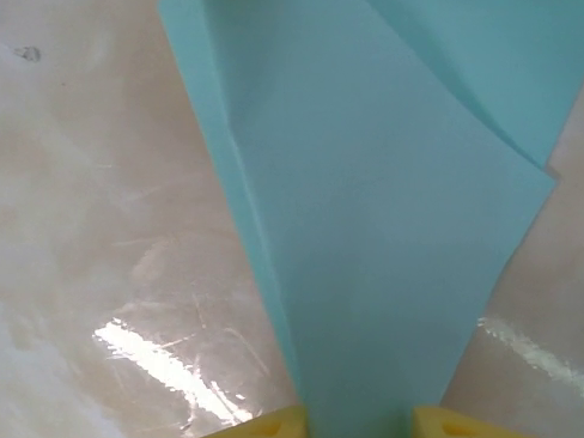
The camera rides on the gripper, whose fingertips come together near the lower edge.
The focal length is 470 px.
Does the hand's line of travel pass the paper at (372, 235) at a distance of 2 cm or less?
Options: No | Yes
No

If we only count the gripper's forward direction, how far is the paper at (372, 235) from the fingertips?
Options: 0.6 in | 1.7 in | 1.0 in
1.0 in

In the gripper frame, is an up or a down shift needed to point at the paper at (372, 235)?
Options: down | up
up

